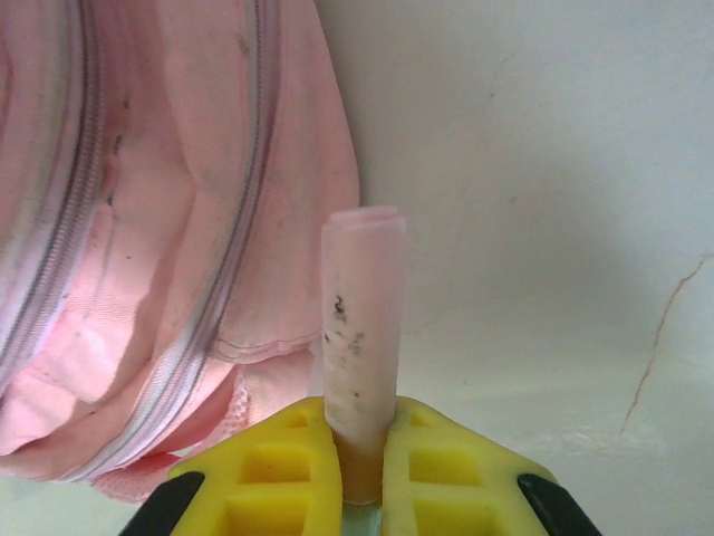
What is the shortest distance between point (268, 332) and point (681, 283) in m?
0.147

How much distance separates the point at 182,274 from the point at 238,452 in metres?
0.080

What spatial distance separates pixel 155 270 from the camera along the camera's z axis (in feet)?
0.443

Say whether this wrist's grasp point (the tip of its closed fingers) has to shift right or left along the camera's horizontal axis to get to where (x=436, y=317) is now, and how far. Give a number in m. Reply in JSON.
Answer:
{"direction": "right", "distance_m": 0.035}

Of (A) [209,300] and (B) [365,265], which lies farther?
(A) [209,300]

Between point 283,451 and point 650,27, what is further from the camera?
point 650,27

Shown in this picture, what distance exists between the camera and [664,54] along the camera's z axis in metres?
0.143

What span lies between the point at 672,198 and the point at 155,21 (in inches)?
6.84

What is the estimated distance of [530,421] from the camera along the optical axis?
0.180 metres

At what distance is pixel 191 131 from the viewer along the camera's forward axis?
12.6 centimetres

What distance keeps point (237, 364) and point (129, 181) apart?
7.7 centimetres

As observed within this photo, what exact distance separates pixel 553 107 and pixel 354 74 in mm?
84

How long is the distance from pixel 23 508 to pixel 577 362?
1.579 feet

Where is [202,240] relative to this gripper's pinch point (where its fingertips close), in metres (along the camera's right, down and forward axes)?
(-0.048, -0.042, 0.040)

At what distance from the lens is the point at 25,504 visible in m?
0.391

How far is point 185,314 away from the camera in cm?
14.1

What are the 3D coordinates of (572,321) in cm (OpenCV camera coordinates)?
(8.5, 2.1, 16.8)

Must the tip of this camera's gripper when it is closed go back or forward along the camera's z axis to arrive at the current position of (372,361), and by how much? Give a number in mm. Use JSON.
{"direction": "back", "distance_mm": 22}

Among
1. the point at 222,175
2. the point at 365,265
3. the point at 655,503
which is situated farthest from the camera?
the point at 655,503

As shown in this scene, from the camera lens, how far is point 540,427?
17.9cm

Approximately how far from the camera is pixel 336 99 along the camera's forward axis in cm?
17.1

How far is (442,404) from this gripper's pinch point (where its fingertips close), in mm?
114

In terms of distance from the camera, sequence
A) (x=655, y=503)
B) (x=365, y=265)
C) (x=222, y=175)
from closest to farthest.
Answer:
(x=365, y=265)
(x=222, y=175)
(x=655, y=503)

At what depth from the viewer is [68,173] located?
0.114 m

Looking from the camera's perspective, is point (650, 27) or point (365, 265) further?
point (650, 27)

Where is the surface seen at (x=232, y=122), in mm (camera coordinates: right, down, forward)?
(-37, -44, 133)

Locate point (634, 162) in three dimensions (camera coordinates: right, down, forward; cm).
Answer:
(9.8, -3.6, 15.1)
